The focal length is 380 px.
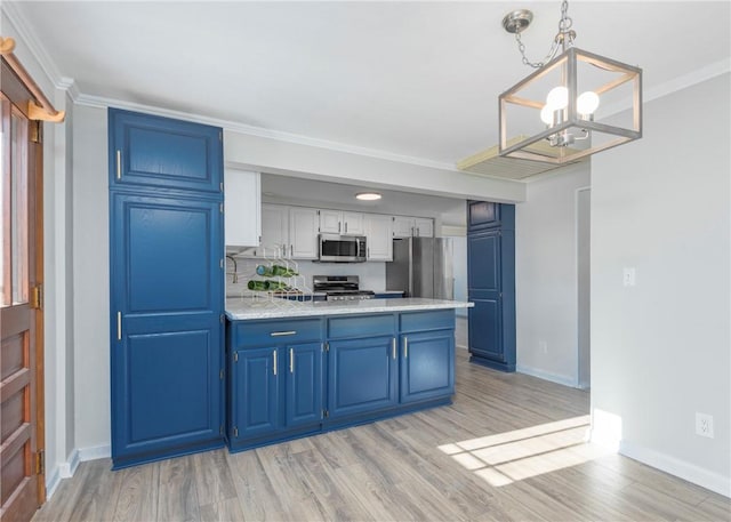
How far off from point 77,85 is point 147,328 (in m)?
1.52

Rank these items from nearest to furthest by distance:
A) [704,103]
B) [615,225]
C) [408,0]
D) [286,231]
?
[408,0] → [704,103] → [615,225] → [286,231]

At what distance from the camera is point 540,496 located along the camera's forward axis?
2.06m

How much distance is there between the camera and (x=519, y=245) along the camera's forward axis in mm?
4730

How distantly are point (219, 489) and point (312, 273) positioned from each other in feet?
13.2

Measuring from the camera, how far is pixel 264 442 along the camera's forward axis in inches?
105

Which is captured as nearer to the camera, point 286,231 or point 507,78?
point 507,78

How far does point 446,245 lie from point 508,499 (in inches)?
191

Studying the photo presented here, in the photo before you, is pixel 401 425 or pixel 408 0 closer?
pixel 408 0

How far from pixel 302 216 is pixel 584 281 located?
369 centimetres

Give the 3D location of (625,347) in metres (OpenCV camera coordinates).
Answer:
(1.72, 0.58, 2.55)

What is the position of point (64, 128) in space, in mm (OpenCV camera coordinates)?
(-1776, -782, 2271)

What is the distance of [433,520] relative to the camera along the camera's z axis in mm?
1866

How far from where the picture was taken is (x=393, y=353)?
3.16 meters

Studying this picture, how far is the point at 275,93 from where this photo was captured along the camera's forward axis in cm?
244

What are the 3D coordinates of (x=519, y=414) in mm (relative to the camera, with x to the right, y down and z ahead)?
(1303, 1298, 3266)

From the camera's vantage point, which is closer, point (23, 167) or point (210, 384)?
point (23, 167)

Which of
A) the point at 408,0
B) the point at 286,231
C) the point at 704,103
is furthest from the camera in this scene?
the point at 286,231

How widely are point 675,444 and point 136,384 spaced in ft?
10.7

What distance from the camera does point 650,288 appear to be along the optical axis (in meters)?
2.41

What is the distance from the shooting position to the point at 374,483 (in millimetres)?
2191

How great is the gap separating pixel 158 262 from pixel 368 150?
1938mm

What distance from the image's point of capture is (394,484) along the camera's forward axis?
2180mm
